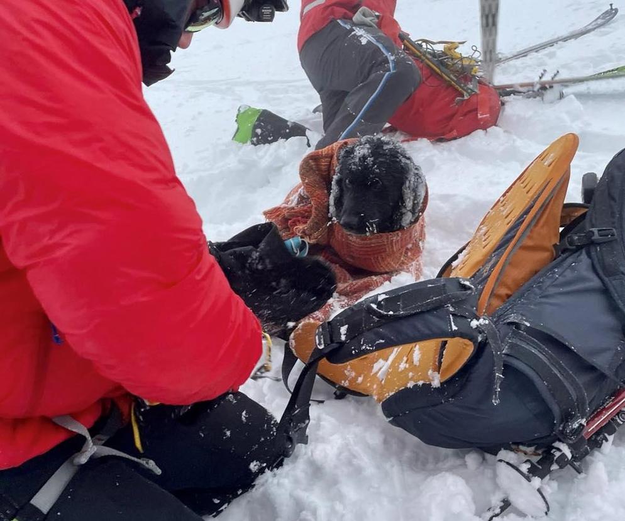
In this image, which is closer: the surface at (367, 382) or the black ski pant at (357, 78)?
The surface at (367, 382) is closer.

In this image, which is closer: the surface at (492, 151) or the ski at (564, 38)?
The surface at (492, 151) is closer.

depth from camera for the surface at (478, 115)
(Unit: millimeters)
3774 millimeters from the camera.

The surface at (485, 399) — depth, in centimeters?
Close to 191.2 centimeters.

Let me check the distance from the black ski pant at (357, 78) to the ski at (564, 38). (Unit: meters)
Close to 1.913 meters.

